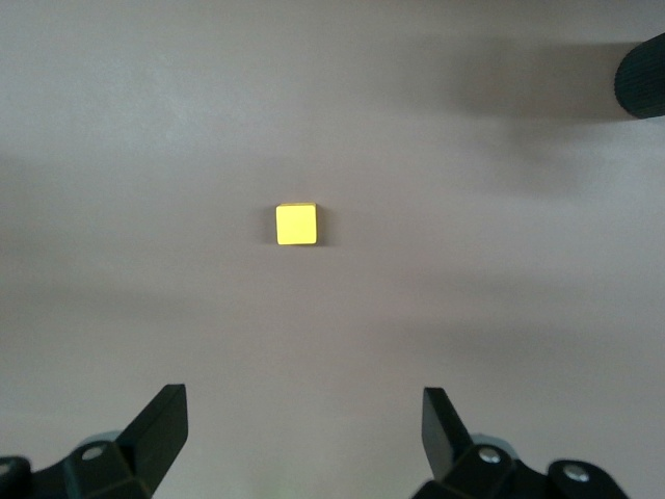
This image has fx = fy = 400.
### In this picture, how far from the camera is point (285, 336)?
Close to 23.4 in.

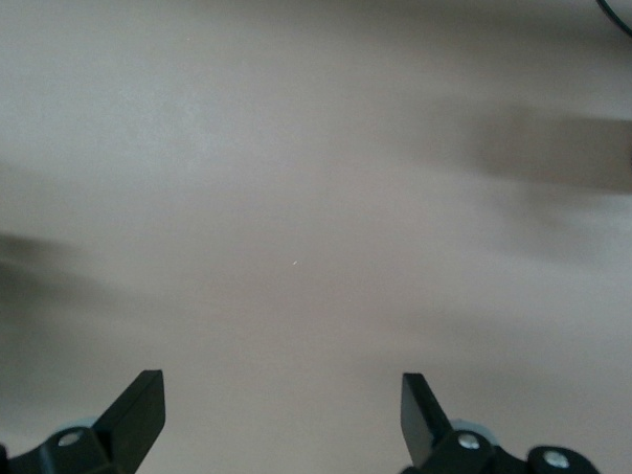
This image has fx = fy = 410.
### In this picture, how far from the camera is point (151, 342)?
Close to 22.8 in.

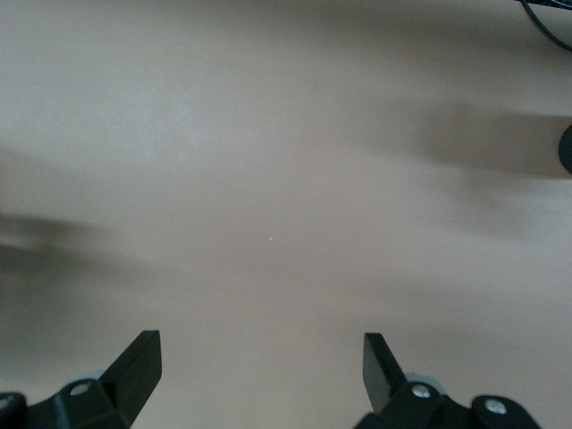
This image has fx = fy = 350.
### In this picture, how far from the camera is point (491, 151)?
Close to 21.2 in.

